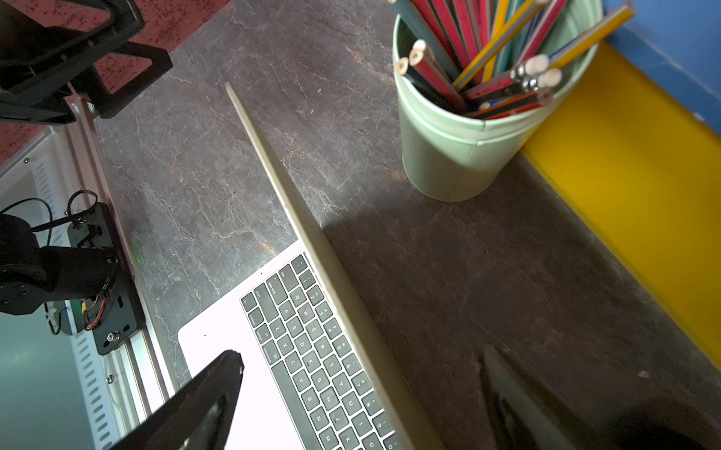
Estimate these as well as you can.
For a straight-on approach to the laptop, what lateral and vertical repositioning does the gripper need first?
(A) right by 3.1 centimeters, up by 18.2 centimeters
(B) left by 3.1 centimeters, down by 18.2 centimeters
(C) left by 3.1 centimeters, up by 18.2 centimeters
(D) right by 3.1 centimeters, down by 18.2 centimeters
(B) left by 3.1 centimeters, down by 18.2 centimeters
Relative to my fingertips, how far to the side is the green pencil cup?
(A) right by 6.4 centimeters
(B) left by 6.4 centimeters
(A) right by 6.4 centimeters
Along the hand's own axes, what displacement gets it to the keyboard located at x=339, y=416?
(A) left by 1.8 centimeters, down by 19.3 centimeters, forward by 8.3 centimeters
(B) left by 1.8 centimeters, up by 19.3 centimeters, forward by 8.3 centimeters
(A) left by 1.8 centimeters, down by 19.3 centimeters, forward by 8.3 centimeters
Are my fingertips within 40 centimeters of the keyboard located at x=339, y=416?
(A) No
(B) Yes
(B) Yes
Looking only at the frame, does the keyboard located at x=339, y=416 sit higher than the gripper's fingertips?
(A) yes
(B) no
(B) no
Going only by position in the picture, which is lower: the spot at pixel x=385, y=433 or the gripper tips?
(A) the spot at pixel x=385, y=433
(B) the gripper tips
(A) the spot at pixel x=385, y=433
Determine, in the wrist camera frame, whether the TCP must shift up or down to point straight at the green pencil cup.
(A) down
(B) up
(B) up
